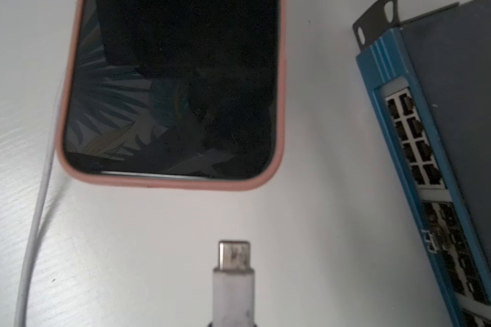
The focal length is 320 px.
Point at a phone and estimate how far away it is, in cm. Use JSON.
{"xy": [175, 93], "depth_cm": 9.9}
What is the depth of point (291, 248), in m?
0.211
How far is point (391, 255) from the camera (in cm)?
21.8
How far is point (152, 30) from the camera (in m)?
0.103
